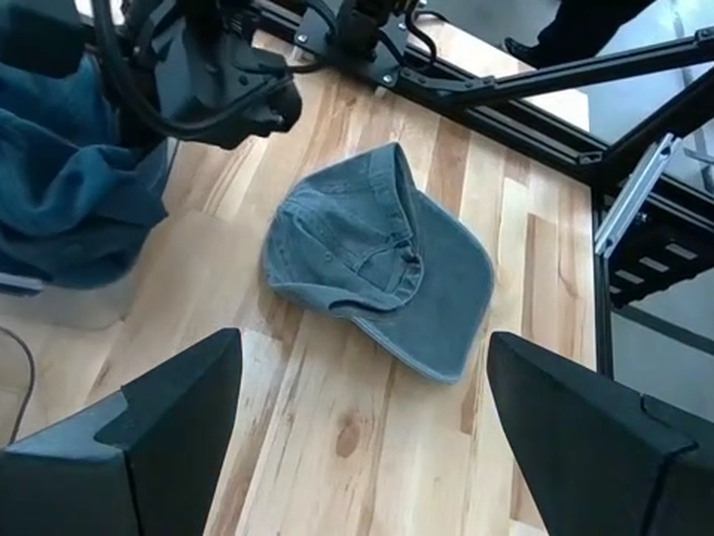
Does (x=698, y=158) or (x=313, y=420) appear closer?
(x=313, y=420)

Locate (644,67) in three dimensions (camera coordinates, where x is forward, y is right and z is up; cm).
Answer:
(53.2, 30.8, 21.5)

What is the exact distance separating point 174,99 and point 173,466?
0.751ft

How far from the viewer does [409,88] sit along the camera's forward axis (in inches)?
23.71

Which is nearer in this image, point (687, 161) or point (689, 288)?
point (689, 288)

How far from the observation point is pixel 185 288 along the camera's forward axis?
39.9 cm

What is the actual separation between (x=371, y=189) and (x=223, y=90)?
0.817 ft

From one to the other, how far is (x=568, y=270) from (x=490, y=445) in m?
0.25

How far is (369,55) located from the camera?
58.2cm

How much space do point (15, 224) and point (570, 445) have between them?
306 mm

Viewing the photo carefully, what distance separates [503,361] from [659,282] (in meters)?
0.81

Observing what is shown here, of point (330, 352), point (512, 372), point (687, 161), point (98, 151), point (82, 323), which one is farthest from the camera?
point (687, 161)

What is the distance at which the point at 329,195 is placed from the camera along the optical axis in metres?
0.48

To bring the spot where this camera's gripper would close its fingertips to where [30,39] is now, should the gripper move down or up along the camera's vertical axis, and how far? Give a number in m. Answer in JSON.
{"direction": "up", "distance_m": 0.130}

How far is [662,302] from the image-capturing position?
204.5 centimetres

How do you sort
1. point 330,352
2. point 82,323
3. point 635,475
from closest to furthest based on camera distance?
point 635,475 → point 82,323 → point 330,352

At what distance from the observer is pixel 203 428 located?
7.8cm

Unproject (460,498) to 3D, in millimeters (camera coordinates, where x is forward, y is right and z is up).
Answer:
(409, 87, -195)

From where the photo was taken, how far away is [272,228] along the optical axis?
44.1 centimetres

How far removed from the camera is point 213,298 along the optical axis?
40.5 cm

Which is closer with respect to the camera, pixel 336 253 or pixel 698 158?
pixel 336 253

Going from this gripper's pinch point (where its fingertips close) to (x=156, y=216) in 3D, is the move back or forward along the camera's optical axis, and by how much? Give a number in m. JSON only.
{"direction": "forward", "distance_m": 0.206}

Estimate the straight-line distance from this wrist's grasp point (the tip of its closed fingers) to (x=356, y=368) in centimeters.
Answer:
32.2

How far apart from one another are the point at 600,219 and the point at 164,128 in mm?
574

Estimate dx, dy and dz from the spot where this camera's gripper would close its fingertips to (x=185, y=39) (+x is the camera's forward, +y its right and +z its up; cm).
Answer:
(14.0, -9.5, 14.1)

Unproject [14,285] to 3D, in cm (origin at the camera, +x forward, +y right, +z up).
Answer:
(32.5, -24.3, -1.2)

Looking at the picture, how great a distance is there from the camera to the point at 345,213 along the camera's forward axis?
0.47 meters
